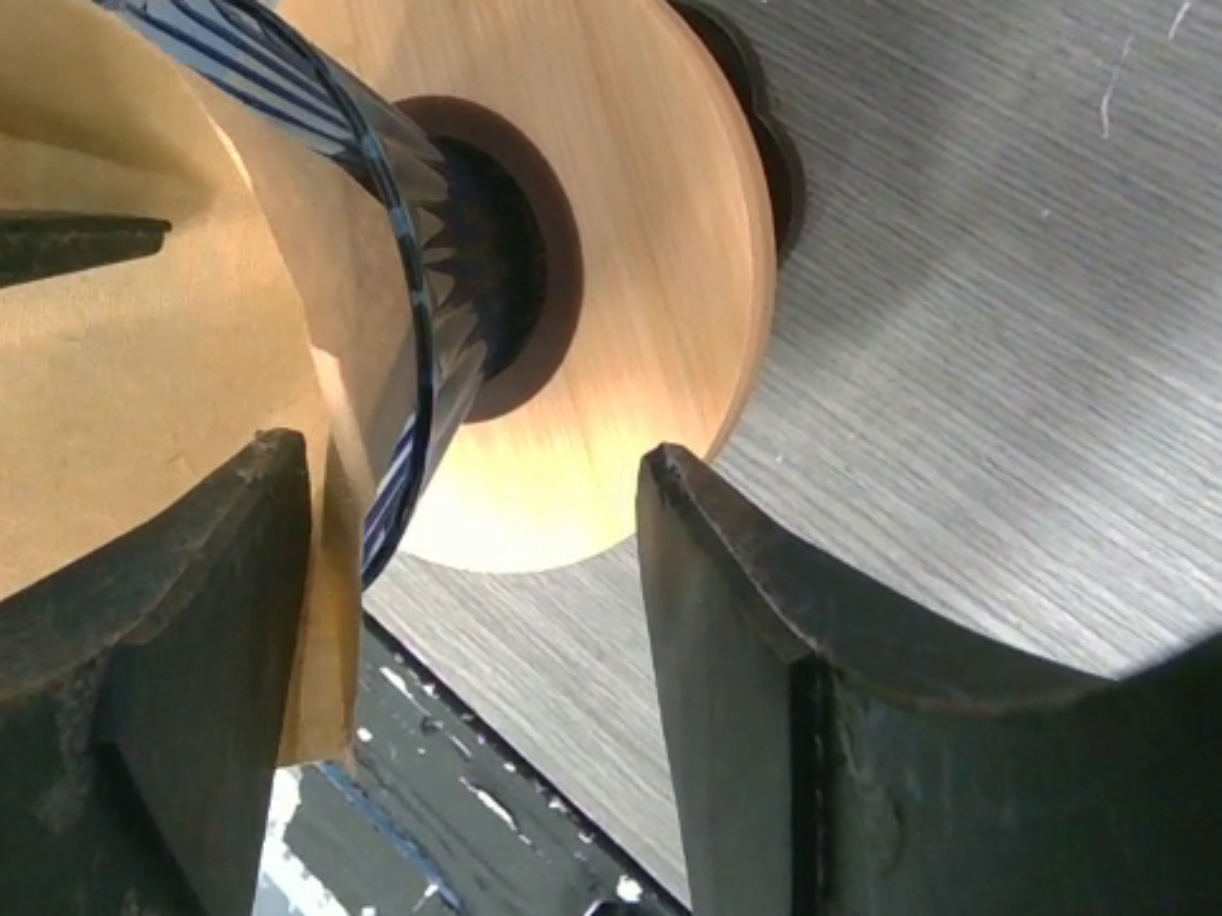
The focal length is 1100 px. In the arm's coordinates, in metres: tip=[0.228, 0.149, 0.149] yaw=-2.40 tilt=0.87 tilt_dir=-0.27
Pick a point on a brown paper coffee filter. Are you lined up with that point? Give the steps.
Brown paper coffee filter: at (46, 411)
Spot straight below the gripper: (470, 462)
Gap right in the picture: about -0.073 m
Gap up in the picture: about 0.000 m
Picture right, in the arm's axes = (cos(yaw), sin(yaw)) = (cos(-2.40), sin(-2.40)) = (-0.737, -0.675)
Picture up, in the arm's axes = (-sin(yaw), cos(yaw)) = (0.675, -0.737)
Move = gap right * picture right + gap up * picture up = -0.073 * (-0.737, -0.675) + 0.000 * (0.675, -0.737) = (0.054, 0.049) m
Goal = tip + move = (0.228, 0.149) + (0.054, 0.049) = (0.282, 0.198) m
Length of the move = sqrt(0.054^2 + 0.049^2) = 0.073 m
Lined up (within 0.02 m)? 0.073 >= 0.02, so no
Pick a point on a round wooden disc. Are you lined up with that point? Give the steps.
Round wooden disc: at (471, 11)
Spot straight below the gripper: (470, 462)
Gap right in the picture: about -0.026 m
Gap up in the picture: about 0.065 m
Picture right, in the arm's axes = (cos(yaw), sin(yaw)) = (cos(-2.40), sin(-2.40)) = (-0.737, -0.675)
Picture up, in the arm's axes = (-sin(yaw), cos(yaw)) = (0.675, -0.737)
Move = gap right * picture right + gap up * picture up = -0.026 * (-0.737, -0.675) + 0.065 * (0.675, -0.737) = (0.063, -0.030) m
Goal = tip + move = (0.228, 0.149) + (0.063, -0.030) = (0.291, 0.119) m
Length of the move = sqrt(0.063^2 + (-0.030)^2) = 0.070 m
Lined up (within 0.02 m)? 0.070 >= 0.02, so no
